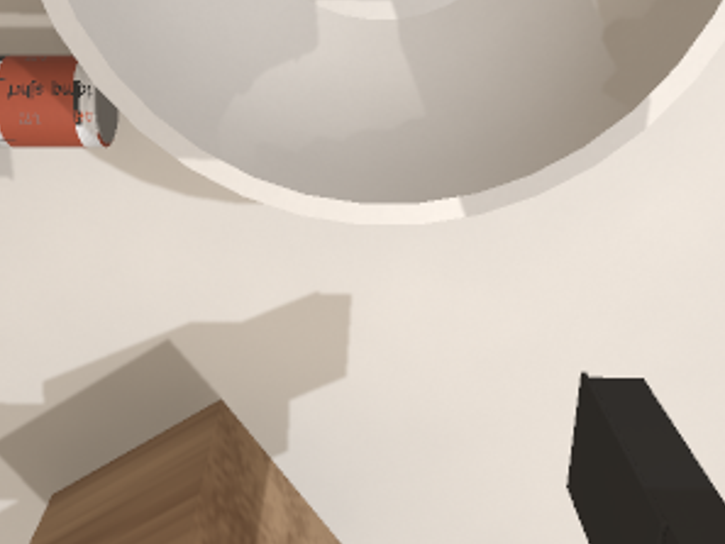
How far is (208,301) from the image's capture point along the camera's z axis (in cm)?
15.4

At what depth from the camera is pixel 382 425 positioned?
0.167 m

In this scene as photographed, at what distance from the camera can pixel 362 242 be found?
0.150 metres

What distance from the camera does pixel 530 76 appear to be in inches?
4.74

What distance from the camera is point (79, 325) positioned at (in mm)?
156

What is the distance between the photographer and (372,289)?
0.505ft

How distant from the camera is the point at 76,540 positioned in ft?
0.496

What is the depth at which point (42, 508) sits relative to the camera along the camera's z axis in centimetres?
17.5

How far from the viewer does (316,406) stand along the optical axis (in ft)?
0.540
